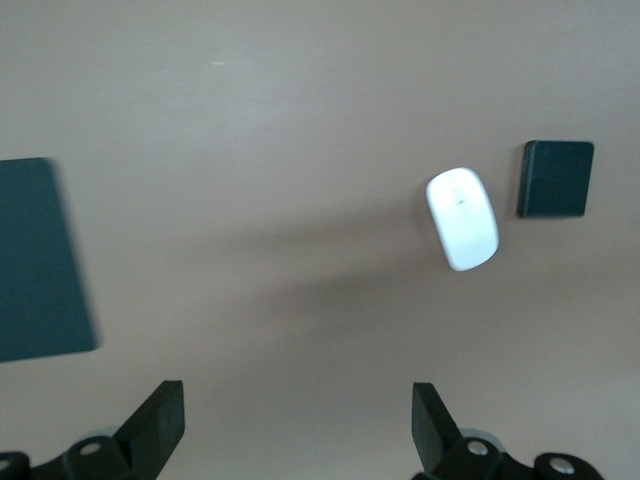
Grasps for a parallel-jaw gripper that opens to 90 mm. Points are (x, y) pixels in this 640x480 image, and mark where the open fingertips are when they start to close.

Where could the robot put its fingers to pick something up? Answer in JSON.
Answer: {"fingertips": [[543, 219], [545, 137]]}

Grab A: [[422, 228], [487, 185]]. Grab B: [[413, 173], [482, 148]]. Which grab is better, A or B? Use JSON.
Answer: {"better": "A", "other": "misses"}

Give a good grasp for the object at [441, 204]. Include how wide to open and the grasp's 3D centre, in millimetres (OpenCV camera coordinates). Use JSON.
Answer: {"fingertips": [[425, 232], [492, 203]], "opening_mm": 80, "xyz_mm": [149, -29, 425]}

